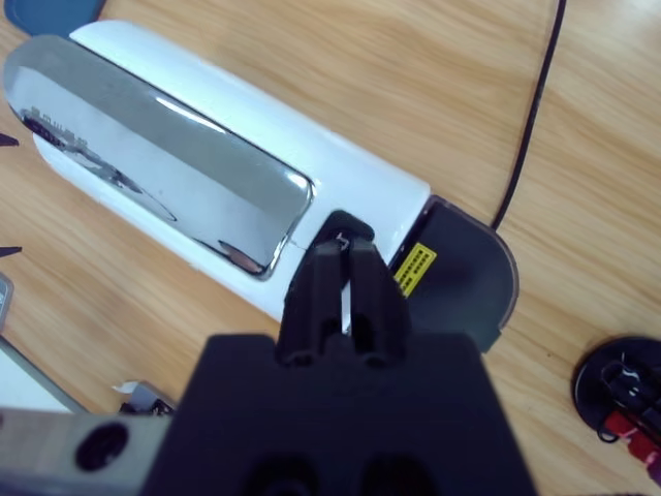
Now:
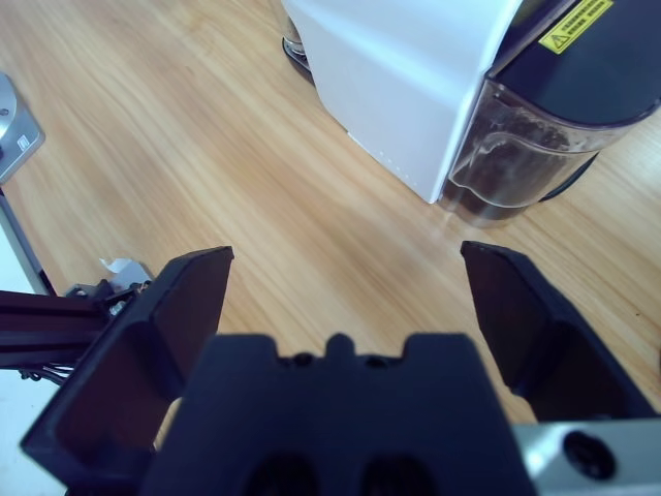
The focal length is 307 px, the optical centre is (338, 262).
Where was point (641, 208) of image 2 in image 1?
[549, 260]
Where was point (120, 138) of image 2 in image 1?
[77, 276]
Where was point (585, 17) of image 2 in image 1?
[411, 275]
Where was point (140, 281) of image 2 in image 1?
[154, 400]
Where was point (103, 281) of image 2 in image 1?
[124, 404]
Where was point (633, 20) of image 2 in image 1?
[458, 268]
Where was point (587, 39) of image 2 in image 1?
[415, 301]
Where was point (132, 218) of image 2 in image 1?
[121, 346]
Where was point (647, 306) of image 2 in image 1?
[557, 347]
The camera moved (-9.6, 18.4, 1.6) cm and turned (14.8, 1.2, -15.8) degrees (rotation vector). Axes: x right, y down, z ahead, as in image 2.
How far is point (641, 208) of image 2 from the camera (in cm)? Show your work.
In image 1: (549, 260)
Lens distortion: too large to triangulate
Depth by eye ≈ 28.1 cm
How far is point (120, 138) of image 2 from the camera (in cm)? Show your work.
In image 1: (77, 276)
Lens distortion: small
Without the rotation = (77, 276) rotated by (-14.8, -1.2, 15.8) degrees = (57, 281)
Disparity in y = 281 - 138 = 143 px
Pixels from centre = 281 - 262 = 19 px
Depth = (focal length · move down - pixels from centre · move ahead) / disparity = (307 · 18.4 - 19 · 1.6) / 143 = (5648.8 - 30.4) / 143 = 5618.4 / 143 = 39.3 cm
